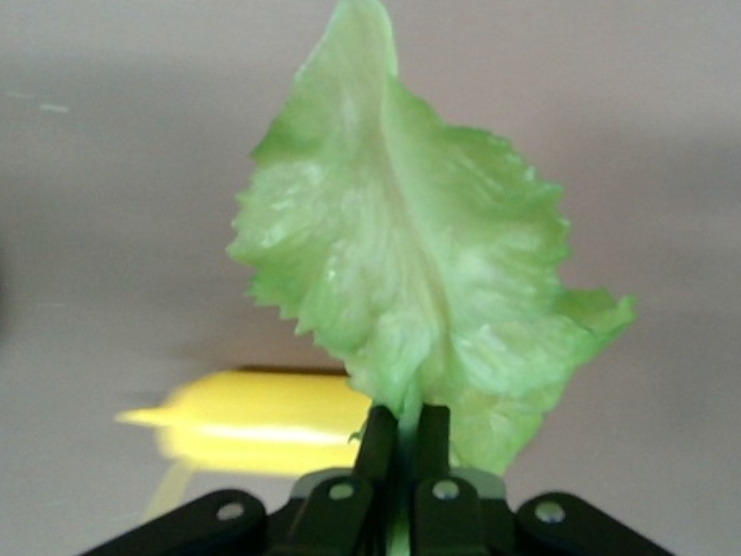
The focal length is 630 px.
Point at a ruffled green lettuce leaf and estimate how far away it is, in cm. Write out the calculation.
Location: (397, 230)
Edges: (278, 116), (572, 372)
Apparent size = sqrt((572 - 278)**2 + (372 - 116)**2) = 390 px
Physical size ~ 9.3 cm
Distance = focal length * physical size / apparent size = 630 * 9.3 / 390 = 15.0 cm
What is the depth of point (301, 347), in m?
0.327
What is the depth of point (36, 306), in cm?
33.6
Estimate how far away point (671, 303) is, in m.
0.302
